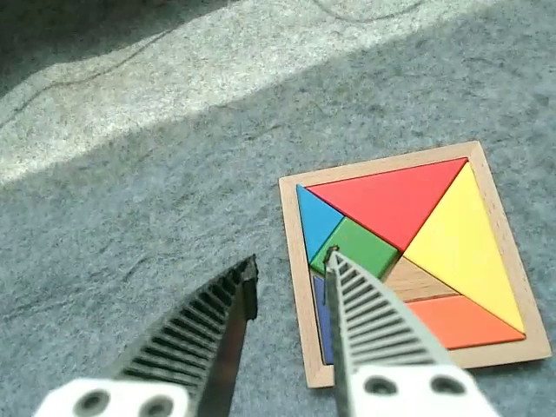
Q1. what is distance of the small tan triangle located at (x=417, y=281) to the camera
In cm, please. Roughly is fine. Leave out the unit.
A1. 21

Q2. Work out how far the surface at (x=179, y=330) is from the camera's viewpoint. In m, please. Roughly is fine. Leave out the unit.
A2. 0.09

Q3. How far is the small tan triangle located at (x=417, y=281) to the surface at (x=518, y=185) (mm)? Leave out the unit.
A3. 84

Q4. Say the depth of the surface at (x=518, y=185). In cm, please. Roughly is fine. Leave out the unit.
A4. 23

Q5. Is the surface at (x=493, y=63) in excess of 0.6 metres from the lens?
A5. No.

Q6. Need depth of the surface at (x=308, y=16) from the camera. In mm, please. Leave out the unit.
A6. 296

